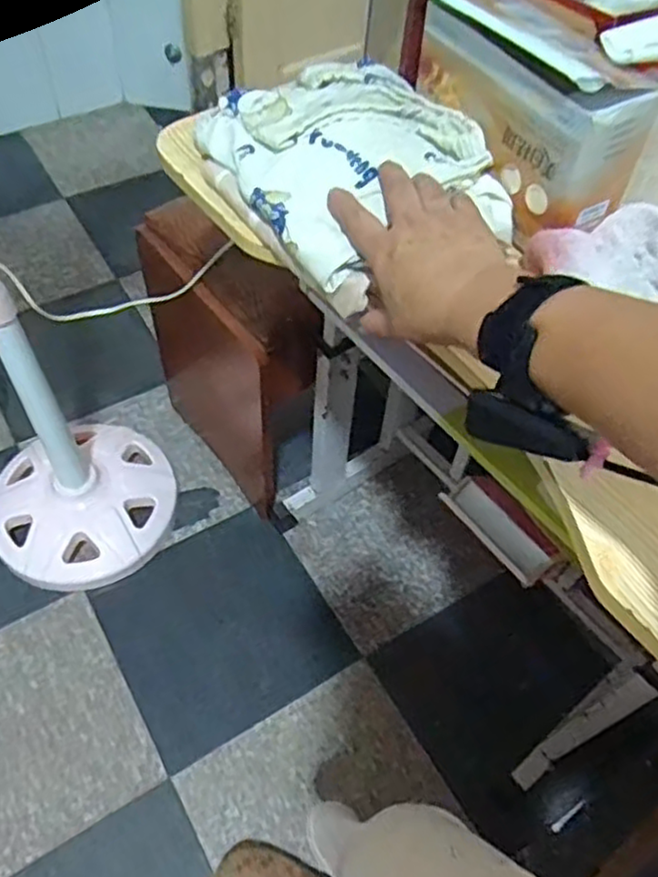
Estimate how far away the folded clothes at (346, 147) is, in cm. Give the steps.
Edge pixels: (244, 224), (476, 123)
Physical size ≈ 19.7 cm
Apparent size = √((476 − 244)² + (224 − 123)²) = 253 px
Focal length ≈ 700 px
Distance = focal length × physical size / apparent size = 700 × 19.7 / 253 = 54.5 cm
